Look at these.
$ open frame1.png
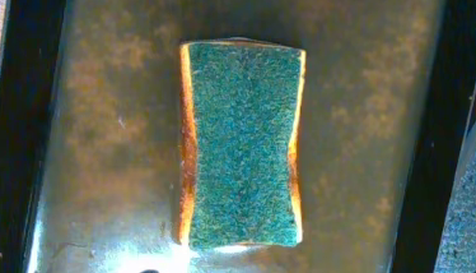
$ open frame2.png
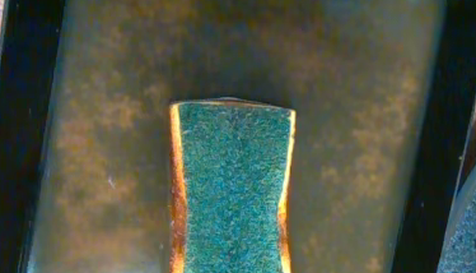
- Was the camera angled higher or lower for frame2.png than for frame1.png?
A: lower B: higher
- B: higher
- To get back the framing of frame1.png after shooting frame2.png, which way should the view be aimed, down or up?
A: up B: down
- B: down
